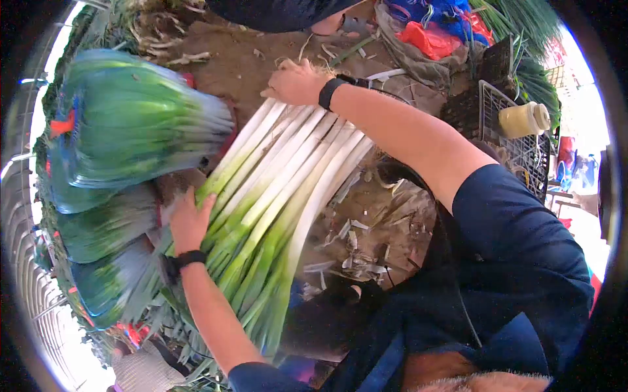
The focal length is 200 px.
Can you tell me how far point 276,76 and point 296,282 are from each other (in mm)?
771

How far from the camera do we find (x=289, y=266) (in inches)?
14.79

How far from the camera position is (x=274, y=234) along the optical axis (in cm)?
38.5

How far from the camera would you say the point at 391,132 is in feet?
0.803

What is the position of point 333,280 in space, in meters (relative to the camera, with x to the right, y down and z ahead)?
(0.105, 0.351, 0.773)

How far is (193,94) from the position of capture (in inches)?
19.11

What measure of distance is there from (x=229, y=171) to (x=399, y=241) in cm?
68.8

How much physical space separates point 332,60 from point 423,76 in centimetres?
38.0

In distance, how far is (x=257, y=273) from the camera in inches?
14.80

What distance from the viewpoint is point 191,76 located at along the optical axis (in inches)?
27.98

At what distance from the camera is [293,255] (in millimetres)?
376

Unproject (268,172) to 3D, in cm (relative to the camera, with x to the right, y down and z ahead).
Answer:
(-8.1, -4.7, 40.4)

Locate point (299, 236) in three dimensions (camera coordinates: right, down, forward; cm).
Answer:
(-1.7, 7.8, 37.4)

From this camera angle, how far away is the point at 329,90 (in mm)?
292

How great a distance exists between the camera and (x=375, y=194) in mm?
743
